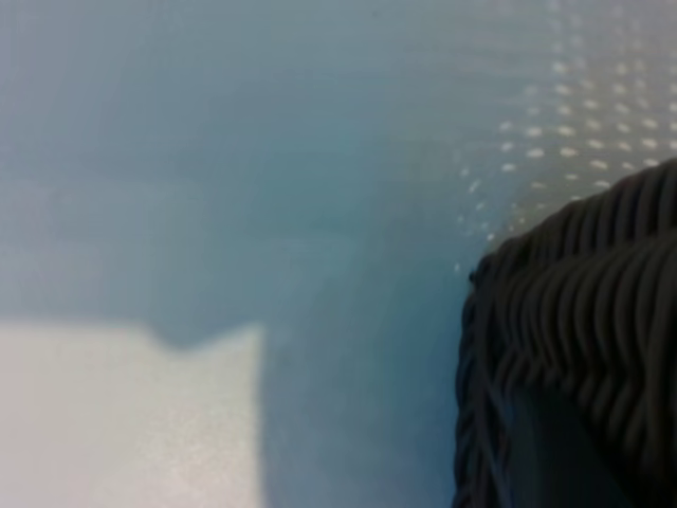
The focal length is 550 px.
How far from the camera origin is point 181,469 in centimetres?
11.7
